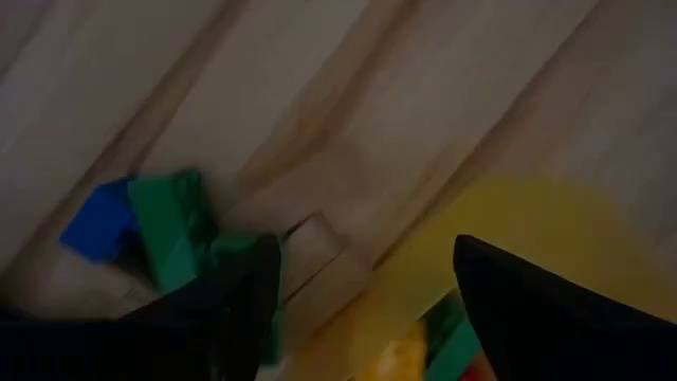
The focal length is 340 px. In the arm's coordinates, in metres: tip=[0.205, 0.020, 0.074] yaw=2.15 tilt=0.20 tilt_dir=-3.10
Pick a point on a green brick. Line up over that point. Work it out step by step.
Green brick: pixel (174, 229)
Spot straight below the gripper: (344, 202)
Offset right in the picture ≈ -0.080 m
Offset up in the picture ≈ -0.004 m
Picture right, in the arm's axes = (cos(yaw), sin(yaw)) = (cos(2.15), sin(2.15)) = (-0.547, 0.837)
Picture up, in the arm's axes = (-sin(yaw), cos(yaw)) = (-0.837, -0.547)
Move = offset right * picture right + offset up * picture up = -0.080 * (-0.547, 0.837) + (-0.004) * (-0.837, -0.547) = (0.047, -0.065) m
Goal = tip + move = (0.205, 0.020) + (0.047, -0.065) = (0.252, -0.045) m
Distance to move = sqrt(0.047^2 + (-0.065)^2) = 0.080 m
Already lined up (within 0.02 m)? 0.080 >= 0.02, so no
